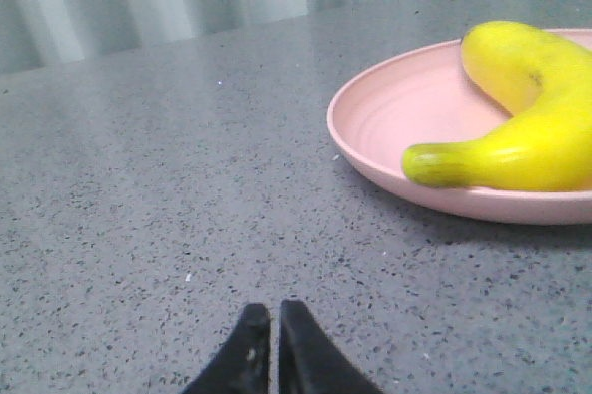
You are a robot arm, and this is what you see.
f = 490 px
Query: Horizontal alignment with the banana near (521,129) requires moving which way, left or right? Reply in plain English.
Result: Easy: right.
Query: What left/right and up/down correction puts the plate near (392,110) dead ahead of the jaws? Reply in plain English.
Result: 8.1 centimeters to the right and 2.7 centimeters up, then it's aligned.
